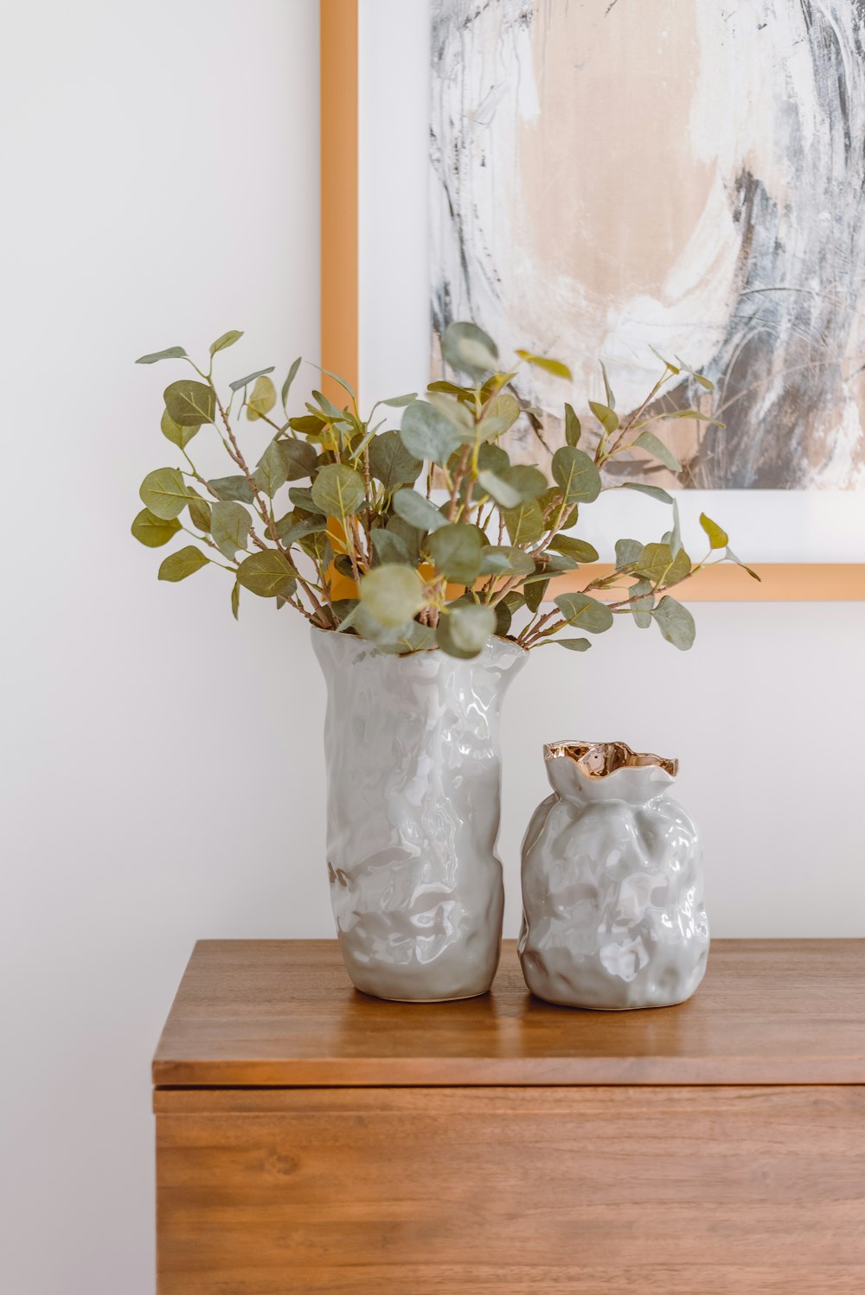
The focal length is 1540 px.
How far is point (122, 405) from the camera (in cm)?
143.5
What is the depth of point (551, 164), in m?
1.42
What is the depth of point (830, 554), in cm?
146.7
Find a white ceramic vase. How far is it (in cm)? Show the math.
Position in the image: (413, 813)
Edges: (408, 655), (421, 1000)
Apparent size = sqrt((421 - 408)^2 + (1000 - 655)^2) = 345 px
Real size ≈ 26.8 cm
Depth = focal length * real size / apparent size = 1540 * 26.8 / 345 = 119.6 cm
